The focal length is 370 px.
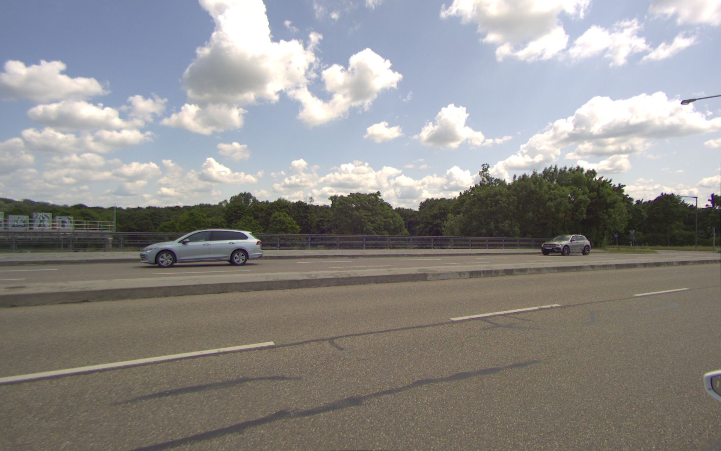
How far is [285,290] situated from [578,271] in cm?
994

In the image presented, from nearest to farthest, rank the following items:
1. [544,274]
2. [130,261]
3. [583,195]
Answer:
[544,274] → [130,261] → [583,195]

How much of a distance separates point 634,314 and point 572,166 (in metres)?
47.8

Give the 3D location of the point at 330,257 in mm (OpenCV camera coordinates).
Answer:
(-1618, 1390, 18373)

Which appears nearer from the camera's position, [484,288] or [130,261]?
[484,288]

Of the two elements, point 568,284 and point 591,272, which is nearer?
point 568,284

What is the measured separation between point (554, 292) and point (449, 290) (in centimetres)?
240

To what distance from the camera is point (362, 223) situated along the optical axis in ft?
256

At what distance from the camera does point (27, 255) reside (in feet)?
51.7

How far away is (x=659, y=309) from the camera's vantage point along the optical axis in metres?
6.83

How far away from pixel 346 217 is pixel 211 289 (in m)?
66.4

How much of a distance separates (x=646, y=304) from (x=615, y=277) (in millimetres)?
4363

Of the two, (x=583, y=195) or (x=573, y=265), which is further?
(x=583, y=195)

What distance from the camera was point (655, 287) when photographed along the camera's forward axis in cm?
940

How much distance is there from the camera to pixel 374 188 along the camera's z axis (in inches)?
2974

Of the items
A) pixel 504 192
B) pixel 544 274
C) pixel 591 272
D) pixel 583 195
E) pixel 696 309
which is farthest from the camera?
pixel 504 192

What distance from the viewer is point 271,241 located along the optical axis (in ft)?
52.0

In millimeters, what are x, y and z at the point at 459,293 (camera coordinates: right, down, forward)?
(2035, 1324, 7805)

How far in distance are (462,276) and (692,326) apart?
515cm

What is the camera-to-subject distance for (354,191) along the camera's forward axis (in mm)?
76780

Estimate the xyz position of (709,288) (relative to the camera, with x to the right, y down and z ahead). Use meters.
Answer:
(8.96, 1.50, 9.57)

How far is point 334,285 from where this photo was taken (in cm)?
823

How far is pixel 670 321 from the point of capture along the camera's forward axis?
6.05 m
